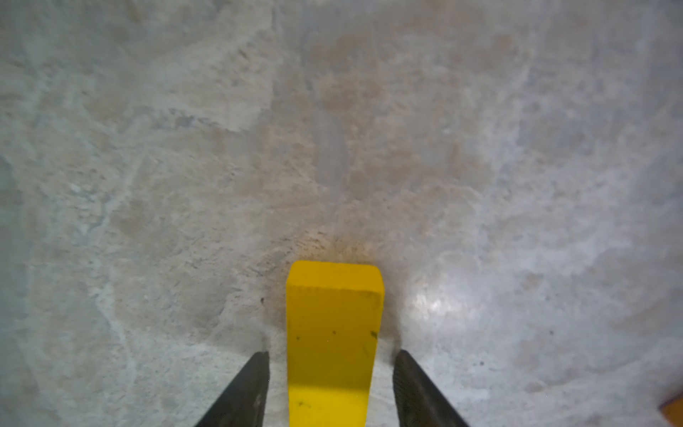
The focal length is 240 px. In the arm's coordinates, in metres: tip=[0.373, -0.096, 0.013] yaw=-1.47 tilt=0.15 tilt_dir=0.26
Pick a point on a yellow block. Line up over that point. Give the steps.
Yellow block: pixel (335, 294)
Where the gripper would land: (331, 359)
Gap right in the picture ≈ 0.001 m
Gap up in the picture ≈ 0.039 m
Picture right, in the arm's axes = (cos(yaw), sin(yaw)) = (cos(-1.47), sin(-1.47)) = (0.101, -0.995)
Picture up, in the arm's axes = (-sin(yaw), cos(yaw)) = (0.995, 0.101)
Move = gap right * picture right + gap up * picture up = 0.001 * (0.101, -0.995) + 0.039 * (0.995, 0.101) = (0.039, 0.003) m
Target = tip + move = (0.373, -0.096) + (0.039, 0.003) = (0.412, -0.093) m
Distance to move = sqrt(0.039^2 + 0.003^2) = 0.039 m
Lined up before moving (within 0.02 m)? 0.039 >= 0.02, so no
